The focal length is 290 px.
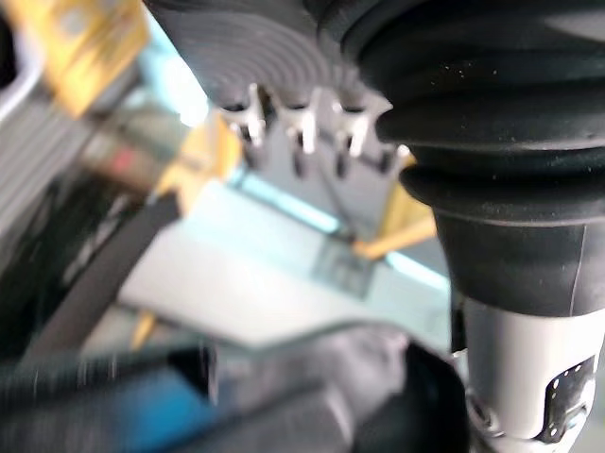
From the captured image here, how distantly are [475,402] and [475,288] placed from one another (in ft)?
0.17

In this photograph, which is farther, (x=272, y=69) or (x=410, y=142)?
(x=272, y=69)

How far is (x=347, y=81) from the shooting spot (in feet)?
0.32

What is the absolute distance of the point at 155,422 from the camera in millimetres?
124

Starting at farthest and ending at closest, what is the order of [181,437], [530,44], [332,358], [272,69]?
[332,358]
[181,437]
[272,69]
[530,44]

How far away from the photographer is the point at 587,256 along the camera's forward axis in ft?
0.20

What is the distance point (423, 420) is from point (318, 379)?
6.5cm

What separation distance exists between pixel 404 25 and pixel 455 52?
11mm

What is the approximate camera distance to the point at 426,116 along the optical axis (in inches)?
2.44

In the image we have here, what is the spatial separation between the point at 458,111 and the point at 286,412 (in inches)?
5.82

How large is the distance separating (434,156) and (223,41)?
0.07m

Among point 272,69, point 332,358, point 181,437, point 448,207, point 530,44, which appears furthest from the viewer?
point 332,358

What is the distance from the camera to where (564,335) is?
71 millimetres

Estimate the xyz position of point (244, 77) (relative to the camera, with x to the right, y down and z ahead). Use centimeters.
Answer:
(-2.3, -5.4, 9.9)

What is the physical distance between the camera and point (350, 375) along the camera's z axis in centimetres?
16.4

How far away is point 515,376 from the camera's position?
8.3cm

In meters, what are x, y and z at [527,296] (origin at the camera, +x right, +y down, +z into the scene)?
(0.053, 0.015, 0.071)

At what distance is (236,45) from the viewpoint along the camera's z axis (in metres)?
0.08

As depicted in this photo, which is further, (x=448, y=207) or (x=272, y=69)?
(x=272, y=69)

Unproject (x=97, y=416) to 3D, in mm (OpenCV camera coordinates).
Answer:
(-90, 77, 120)

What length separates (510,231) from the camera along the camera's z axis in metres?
0.07

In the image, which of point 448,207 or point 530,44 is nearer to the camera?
point 530,44

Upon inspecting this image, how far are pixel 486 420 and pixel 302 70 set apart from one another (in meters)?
0.13
